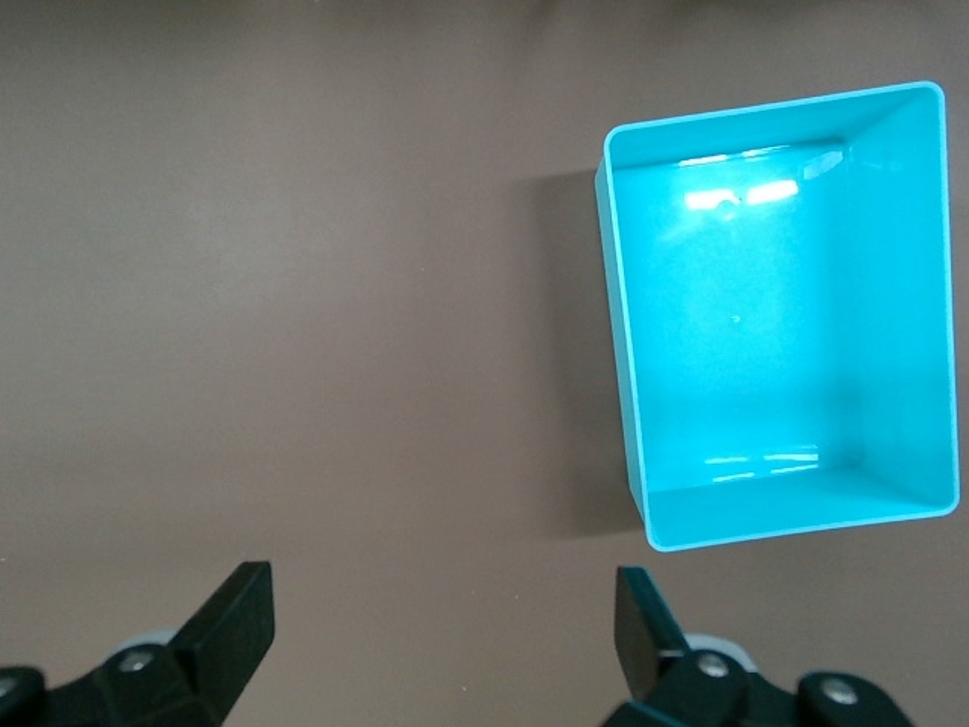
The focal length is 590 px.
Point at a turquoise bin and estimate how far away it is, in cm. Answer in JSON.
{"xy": [775, 234], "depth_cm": 51.7}
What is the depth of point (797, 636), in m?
0.563
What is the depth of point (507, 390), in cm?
53.8
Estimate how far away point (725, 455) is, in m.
0.542
